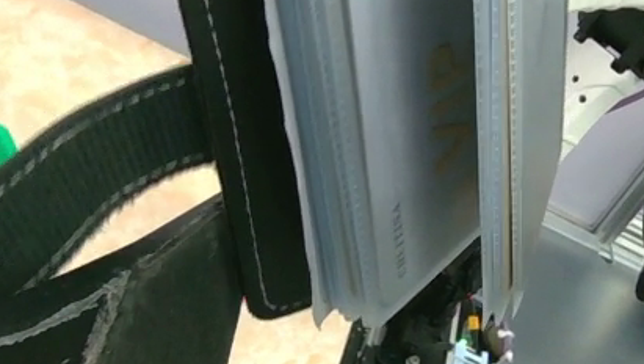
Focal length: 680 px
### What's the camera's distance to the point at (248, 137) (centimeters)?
Depth: 10.6 centimeters.

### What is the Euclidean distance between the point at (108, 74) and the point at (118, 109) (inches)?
Around 30.4 inches, point to point.

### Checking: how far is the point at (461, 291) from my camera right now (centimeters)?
About 67.0 centimeters from the camera.

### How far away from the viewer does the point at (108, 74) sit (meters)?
That's 0.843 meters.

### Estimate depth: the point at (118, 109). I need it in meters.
I'd estimate 0.111 meters.

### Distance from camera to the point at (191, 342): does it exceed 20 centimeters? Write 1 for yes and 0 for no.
0

